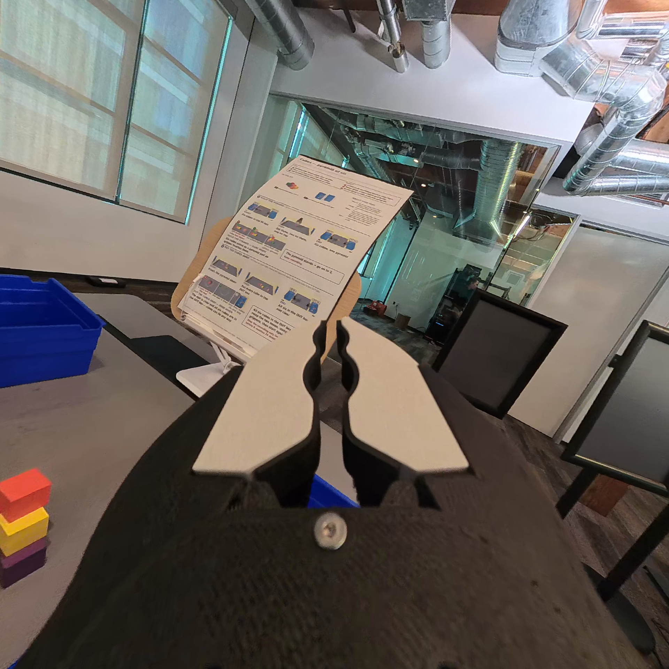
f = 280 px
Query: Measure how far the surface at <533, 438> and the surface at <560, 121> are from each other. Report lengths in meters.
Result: Best guess: 3.038 meters.
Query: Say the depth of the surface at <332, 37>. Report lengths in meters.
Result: 2.721 meters or so.
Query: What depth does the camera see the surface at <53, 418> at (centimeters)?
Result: Looks like 39.0 centimeters.
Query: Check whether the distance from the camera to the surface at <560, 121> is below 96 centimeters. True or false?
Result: false
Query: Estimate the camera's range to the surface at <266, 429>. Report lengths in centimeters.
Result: Maybe 7.4 centimeters.
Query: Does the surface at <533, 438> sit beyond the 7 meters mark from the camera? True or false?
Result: false
